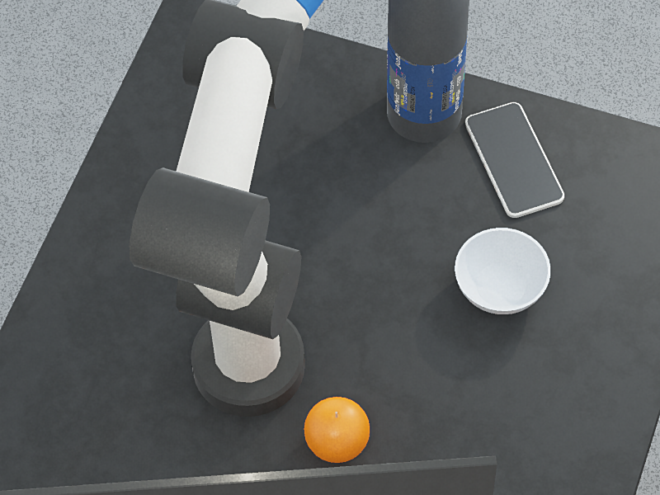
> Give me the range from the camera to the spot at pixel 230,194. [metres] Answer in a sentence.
The range from the camera to the spot at pixel 230,194 is 1.84 meters.
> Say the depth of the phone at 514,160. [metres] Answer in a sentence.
The phone at 514,160 sits 2.36 meters from the camera.
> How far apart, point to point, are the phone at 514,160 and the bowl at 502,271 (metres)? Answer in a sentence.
The 3D distance between the phone at 514,160 and the bowl at 502,271 comes to 0.14 meters.
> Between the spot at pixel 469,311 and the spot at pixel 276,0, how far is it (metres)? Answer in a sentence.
The segment joining the spot at pixel 276,0 and the spot at pixel 469,311 has a length of 0.41 meters.
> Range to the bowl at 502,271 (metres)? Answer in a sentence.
The distance between the camera and the bowl at 502,271 comes out to 2.29 meters.
